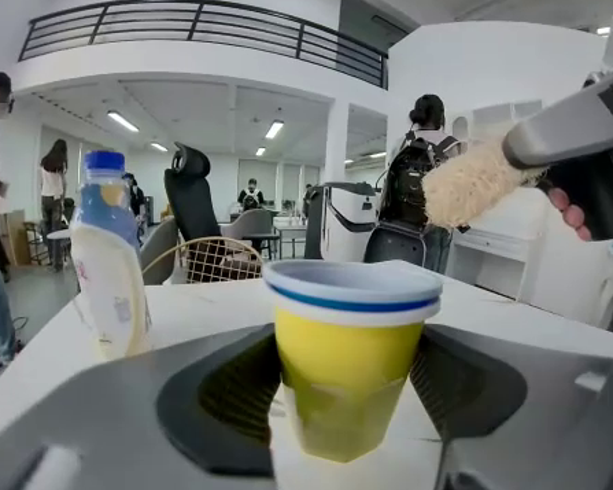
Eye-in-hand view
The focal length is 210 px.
depth of the spot at pixel (490, 59):
111 cm
range to the cup @ (350, 357):
6 cm
the spot at pixel (361, 165) distance from viewpoint:
502 cm
